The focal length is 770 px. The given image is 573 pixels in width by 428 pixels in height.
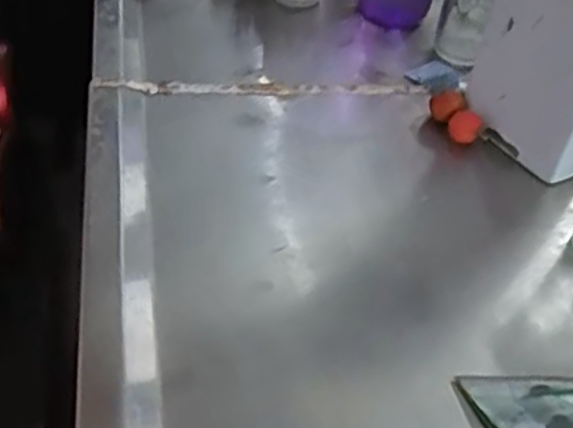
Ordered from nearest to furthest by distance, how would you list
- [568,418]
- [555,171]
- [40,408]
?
1. [568,418]
2. [555,171]
3. [40,408]

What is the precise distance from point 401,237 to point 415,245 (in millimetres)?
14

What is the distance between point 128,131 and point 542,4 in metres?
0.324

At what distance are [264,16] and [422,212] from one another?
0.851 ft

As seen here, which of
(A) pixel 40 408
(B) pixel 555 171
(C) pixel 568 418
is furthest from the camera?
(A) pixel 40 408

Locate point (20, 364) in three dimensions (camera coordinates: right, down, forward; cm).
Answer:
(-24.3, 13.7, 70.4)

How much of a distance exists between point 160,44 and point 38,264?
0.833ft

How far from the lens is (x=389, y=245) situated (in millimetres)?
679

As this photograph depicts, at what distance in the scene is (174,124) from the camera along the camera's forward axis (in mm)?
635

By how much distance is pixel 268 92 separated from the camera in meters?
0.660

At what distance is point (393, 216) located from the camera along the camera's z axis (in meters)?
0.678

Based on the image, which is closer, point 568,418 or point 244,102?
point 568,418

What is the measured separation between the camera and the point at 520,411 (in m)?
0.434

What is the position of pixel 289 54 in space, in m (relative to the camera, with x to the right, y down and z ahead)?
(0.002, -0.156, 0.756)

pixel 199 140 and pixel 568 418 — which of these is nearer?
pixel 568 418

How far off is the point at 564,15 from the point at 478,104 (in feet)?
0.344

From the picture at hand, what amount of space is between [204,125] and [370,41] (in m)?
0.210

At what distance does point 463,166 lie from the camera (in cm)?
65.3

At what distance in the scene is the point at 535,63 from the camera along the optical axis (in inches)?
22.90

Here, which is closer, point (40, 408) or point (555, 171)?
point (555, 171)

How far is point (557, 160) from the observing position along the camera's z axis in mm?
599

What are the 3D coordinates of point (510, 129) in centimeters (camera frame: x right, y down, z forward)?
(17.8, -6.7, 62.0)

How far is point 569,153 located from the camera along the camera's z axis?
59.8cm
